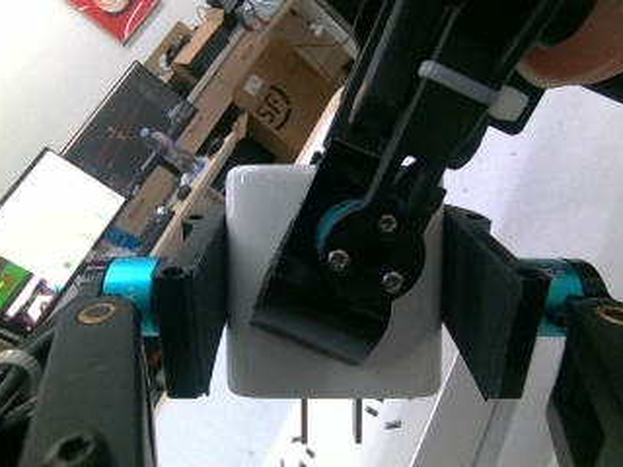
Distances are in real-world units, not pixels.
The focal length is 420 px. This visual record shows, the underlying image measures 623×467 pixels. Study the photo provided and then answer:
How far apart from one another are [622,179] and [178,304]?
19.8cm

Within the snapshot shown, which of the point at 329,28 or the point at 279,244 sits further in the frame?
the point at 329,28

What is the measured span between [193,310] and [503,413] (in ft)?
0.480

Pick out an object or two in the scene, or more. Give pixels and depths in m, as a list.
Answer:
- charger [254,246]: 0.084 m

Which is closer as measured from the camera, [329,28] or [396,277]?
[396,277]

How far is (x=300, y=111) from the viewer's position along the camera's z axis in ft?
8.642

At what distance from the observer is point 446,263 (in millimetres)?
87

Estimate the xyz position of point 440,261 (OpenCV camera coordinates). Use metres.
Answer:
(0.027, 0.006, 0.089)

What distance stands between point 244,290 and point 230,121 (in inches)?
102.47

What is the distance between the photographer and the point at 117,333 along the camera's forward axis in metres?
0.059

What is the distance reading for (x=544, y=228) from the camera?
0.202 meters

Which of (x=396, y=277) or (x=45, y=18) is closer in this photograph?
(x=396, y=277)

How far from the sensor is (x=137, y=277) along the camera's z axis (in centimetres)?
7.5

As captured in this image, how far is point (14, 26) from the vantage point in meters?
2.269

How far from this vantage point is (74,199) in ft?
5.188

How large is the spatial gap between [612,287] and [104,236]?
1747 mm

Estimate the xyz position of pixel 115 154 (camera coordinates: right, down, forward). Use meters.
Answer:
(-0.808, -0.325, 1.705)

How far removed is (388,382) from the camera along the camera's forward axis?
3.30 inches
